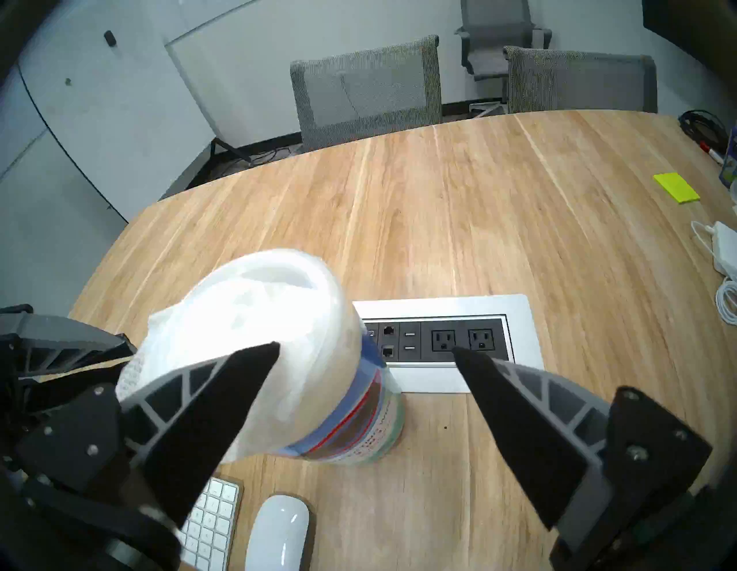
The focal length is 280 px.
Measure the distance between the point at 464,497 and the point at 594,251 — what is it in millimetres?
345

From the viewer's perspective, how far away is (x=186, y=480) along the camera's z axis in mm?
60

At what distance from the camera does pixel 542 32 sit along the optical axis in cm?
131.9

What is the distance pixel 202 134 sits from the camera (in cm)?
221.9

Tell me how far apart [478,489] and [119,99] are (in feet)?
8.283

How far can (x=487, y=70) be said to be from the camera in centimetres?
144.0

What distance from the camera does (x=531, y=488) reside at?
0.059 meters

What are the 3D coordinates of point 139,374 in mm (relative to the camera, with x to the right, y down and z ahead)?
(-117, 50, 127)

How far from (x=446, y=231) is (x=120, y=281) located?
73.0cm

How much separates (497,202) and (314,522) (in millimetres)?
496

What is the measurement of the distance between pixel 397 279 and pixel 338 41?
2210 mm

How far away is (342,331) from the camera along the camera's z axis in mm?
128

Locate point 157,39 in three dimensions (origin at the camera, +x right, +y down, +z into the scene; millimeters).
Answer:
(-1602, -1846, 1631)

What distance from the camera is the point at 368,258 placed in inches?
17.12

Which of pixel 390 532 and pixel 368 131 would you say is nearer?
pixel 390 532

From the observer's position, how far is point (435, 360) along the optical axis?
313mm

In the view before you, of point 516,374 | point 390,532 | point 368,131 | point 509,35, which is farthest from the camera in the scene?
point 509,35

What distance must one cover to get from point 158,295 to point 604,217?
795 mm

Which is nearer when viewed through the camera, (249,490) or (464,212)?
(249,490)

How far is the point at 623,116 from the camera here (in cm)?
52.8

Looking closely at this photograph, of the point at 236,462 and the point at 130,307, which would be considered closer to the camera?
the point at 236,462

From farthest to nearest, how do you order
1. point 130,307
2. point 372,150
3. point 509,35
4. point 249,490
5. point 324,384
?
1. point 509,35
2. point 372,150
3. point 130,307
4. point 249,490
5. point 324,384

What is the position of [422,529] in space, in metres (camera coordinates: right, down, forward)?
(0.052, 0.228, 0.218)
